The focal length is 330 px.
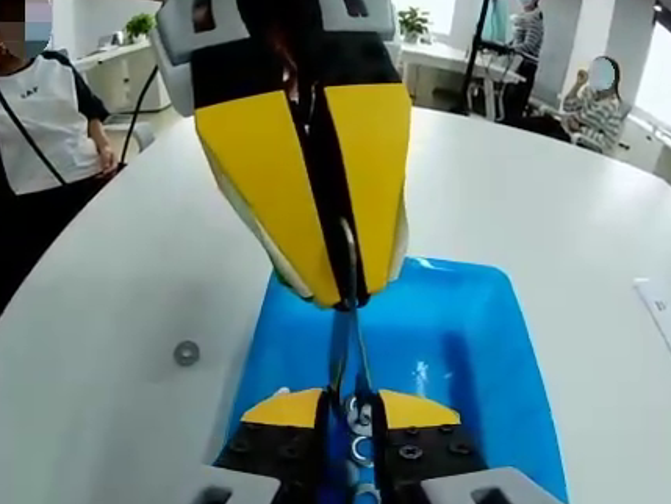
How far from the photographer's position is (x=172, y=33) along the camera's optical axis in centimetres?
6.9

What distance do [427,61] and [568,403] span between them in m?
2.06

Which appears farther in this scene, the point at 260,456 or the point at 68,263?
the point at 68,263

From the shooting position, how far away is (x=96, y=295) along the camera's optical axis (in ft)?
0.63

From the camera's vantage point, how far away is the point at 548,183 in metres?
0.39

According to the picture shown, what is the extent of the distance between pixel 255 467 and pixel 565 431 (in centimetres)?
18.0

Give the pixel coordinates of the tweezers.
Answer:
[351,306]

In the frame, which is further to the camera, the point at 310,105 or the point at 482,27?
the point at 482,27

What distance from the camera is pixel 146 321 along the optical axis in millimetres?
182

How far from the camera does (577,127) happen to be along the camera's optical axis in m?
1.53

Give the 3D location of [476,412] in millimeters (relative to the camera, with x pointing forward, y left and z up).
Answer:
(148, -72, -85)

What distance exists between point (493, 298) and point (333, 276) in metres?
0.13

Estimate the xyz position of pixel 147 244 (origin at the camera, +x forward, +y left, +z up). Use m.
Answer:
(0.236, 0.151, 0.005)

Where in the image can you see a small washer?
[358,414]

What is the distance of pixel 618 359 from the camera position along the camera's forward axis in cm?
17.4

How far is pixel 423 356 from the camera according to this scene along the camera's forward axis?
180 millimetres

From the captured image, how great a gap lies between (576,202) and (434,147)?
0.707ft

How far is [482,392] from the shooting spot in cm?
15.2

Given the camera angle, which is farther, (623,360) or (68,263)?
(68,263)
